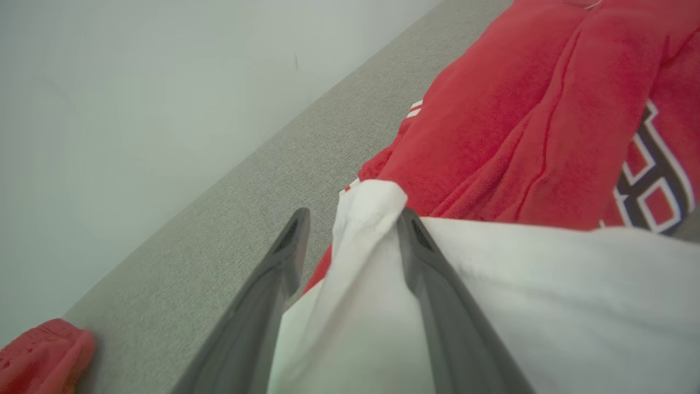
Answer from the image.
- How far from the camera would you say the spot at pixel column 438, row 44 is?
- around 11.3 in
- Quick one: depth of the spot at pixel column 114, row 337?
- around 7.5 in
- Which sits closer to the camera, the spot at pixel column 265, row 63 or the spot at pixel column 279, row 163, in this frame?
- the spot at pixel column 279, row 163
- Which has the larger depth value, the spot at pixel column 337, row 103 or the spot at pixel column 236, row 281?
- the spot at pixel column 337, row 103
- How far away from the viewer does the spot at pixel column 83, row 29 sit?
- around 11.2 in
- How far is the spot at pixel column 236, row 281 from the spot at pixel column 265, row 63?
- around 13.4 in
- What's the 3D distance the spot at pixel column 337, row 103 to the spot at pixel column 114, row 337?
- around 11.1 in
